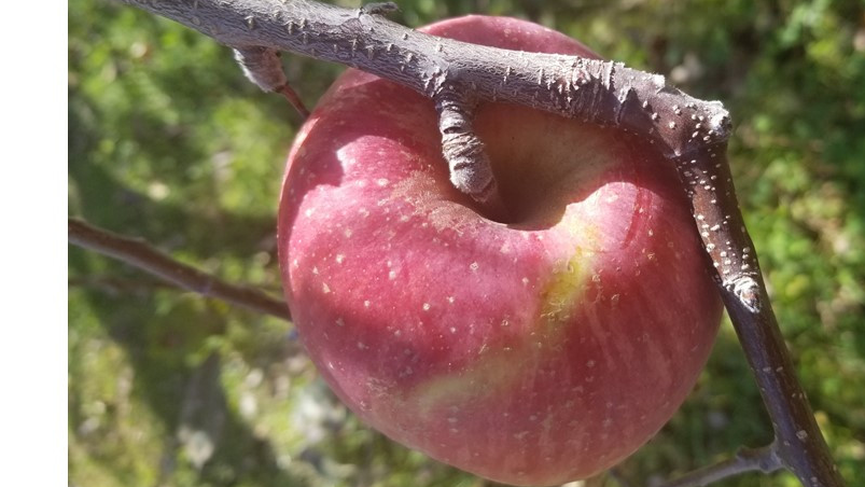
From the camera, how far is the tree branch at (675, 486)? A rough figure will do.
Around 20 cm.

Determine whether the apple at (492, 288) is positioned at a distance of less than 10 cm from the camera. (yes/no)
no

Estimate the camera's range to the thin branch at (534, 89). A rough figure will do.
18 cm or so.

Estimate depth: the spot at pixel (683, 329). A rough figure will do.
About 18 cm from the camera.

how about the spot at pixel (392, 369), is it farther than 38 cm from the camera
(yes/no)
no

